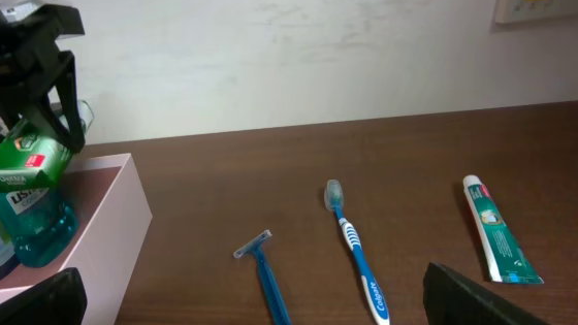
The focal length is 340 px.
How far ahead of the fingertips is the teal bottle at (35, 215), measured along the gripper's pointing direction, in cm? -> 22.6 centimeters
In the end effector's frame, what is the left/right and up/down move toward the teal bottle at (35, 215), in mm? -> left 224 millimeters / down 127 millimeters
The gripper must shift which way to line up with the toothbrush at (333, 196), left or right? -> right
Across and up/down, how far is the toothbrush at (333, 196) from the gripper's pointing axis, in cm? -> right 10.1 centimeters / down 12.4 centimeters
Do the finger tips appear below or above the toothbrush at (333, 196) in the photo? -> below
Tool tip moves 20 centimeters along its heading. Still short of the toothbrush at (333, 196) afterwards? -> yes
